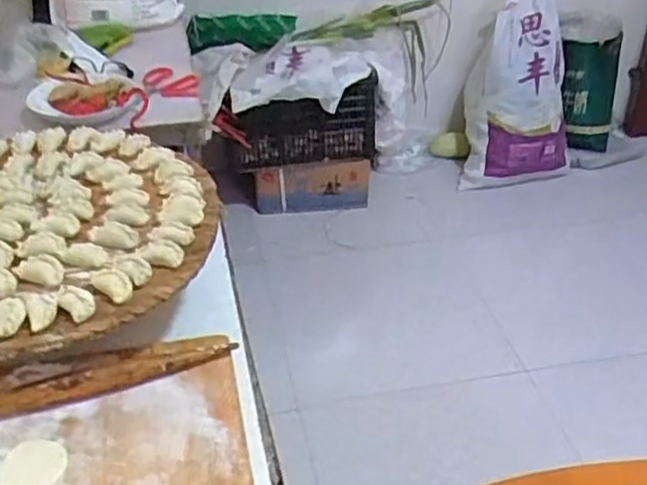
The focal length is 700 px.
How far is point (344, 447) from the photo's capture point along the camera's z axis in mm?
1581

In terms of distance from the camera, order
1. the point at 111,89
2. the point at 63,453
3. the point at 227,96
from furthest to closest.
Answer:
1. the point at 227,96
2. the point at 111,89
3. the point at 63,453

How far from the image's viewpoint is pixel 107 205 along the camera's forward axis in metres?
0.936

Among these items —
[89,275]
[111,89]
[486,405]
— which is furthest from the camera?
[486,405]

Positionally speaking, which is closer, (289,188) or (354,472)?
(354,472)

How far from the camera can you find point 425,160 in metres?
2.562

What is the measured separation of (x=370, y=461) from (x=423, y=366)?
31.0 cm

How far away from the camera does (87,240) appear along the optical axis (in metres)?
0.874

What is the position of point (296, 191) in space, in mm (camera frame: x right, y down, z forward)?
(-92, -176, 2409)

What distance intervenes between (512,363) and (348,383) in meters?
0.430

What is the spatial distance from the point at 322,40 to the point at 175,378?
5.963 feet

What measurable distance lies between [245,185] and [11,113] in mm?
1058

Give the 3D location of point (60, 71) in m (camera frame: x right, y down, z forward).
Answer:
(-0.588, -0.383, 1.577)

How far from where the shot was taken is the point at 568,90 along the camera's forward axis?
2178mm

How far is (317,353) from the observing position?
5.879ft

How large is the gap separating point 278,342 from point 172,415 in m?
1.027

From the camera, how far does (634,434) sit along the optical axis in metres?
1.716

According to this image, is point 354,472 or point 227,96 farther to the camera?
point 227,96

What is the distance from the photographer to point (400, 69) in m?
2.291

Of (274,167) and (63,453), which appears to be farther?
(274,167)

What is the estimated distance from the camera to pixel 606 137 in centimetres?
245.7

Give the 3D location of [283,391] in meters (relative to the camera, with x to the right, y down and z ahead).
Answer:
(-0.095, 0.356, 1.681)

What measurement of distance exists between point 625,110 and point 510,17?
25.40 inches
